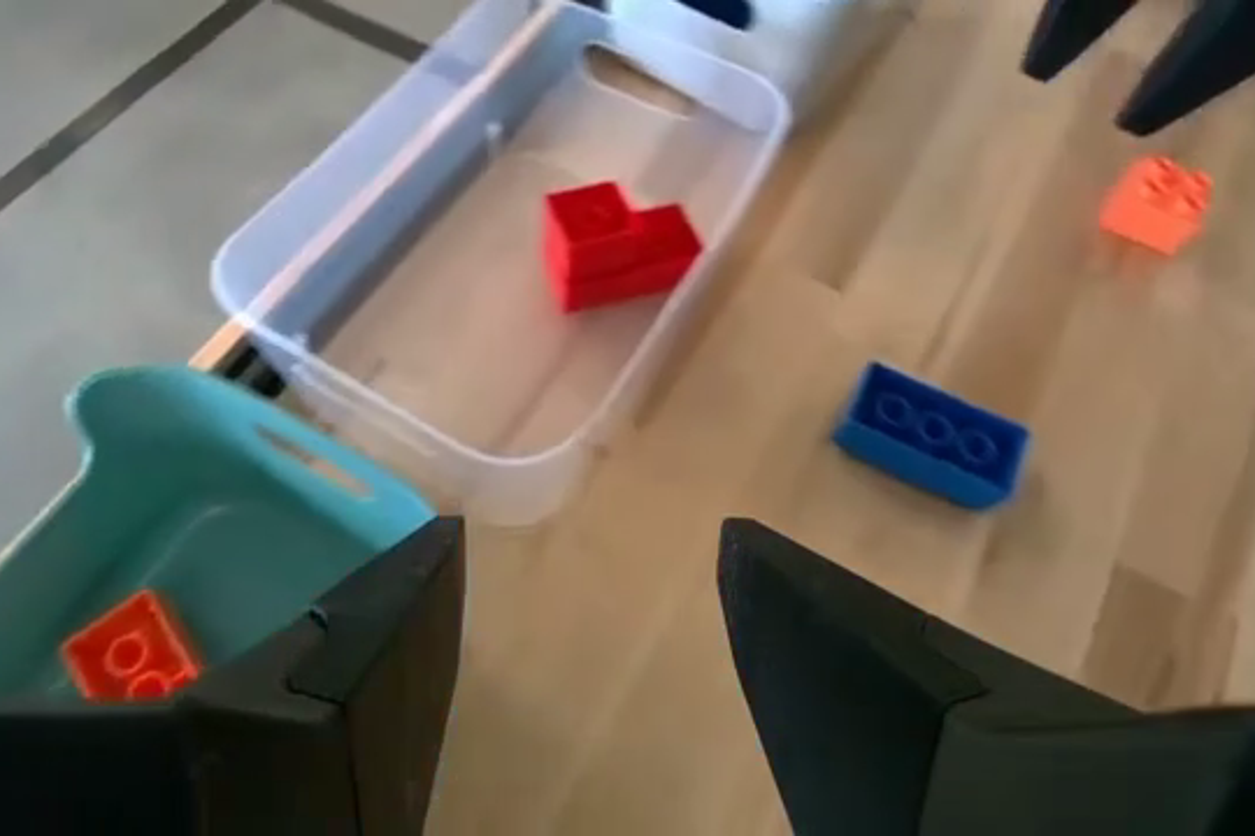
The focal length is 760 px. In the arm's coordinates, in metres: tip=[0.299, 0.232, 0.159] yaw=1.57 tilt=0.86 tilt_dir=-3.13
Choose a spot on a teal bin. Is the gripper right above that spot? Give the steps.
Teal bin: pixel (233, 498)
Spot straight below the gripper: (579, 725)
Offset right in the image ≈ -0.128 m
Offset up in the image ≈ 0.079 m
Image right, in the arm's axes = (cos(yaw), sin(yaw)) = (cos(1.57), sin(1.57)) = (0.001, 1.000)
Image up, in the arm's axes = (-sin(yaw), cos(yaw)) = (-1.000, 0.001)
Move = offset right × image right + offset up × image up = -0.128 × (0.001, 1.000) + 0.079 × (-1.000, 0.001) = (-0.079, -0.128) m
Target = tip + move = (0.299, 0.232) + (-0.079, -0.128) = (0.220, 0.104) m
Length of the move = √((-0.079)² + (-0.128)²) = 0.150 m
Lined up (within 0.02 m)? 0.150 ≥ 0.02, so no
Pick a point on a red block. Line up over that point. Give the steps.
Red block: pixel (614, 240)
Spot straight below the gripper: (579, 725)
Offset right in the image ≈ 0.018 m
Offset up in the image ≈ 0.170 m
Image right, in the arm's axes = (cos(yaw), sin(yaw)) = (cos(1.57), sin(1.57)) = (0.001, 1.000)
Image up, in the arm's axes = (-sin(yaw), cos(yaw)) = (-1.000, 0.001)
Move = offset right × image right + offset up × image up = 0.018 × (0.001, 1.000) + 0.170 × (-1.000, 0.001) = (-0.170, 0.018) m
Target = tip + move = (0.299, 0.232) + (-0.170, 0.018) = (0.129, 0.250) m
Length of the move = √((-0.170)² + 0.018²) = 0.171 m
Already lined up (within 0.02 m)? 0.171 ≥ 0.02, so no
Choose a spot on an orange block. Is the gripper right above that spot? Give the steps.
Orange block: pixel (133, 651)
Spot straight below the gripper: (579, 725)
Offset right in the image ≈ -0.148 m
Offset up in the image ≈ 0.020 m
Image right, in the arm's axes = (cos(yaw), sin(yaw)) = (cos(1.57), sin(1.57)) = (0.001, 1.000)
Image up, in the arm's axes = (-sin(yaw), cos(yaw)) = (-1.000, 0.001)
Move = offset right × image right + offset up × image up = -0.148 × (0.001, 1.000) + 0.020 × (-1.000, 0.001) = (-0.020, -0.148) m
Target = tip + move = (0.299, 0.232) + (-0.020, -0.148) = (0.279, 0.084) m
Length of the move = √((-0.020)² + (-0.148)²) = 0.149 m
Lined up (within 0.02 m)? 0.149 ≥ 0.02, so no
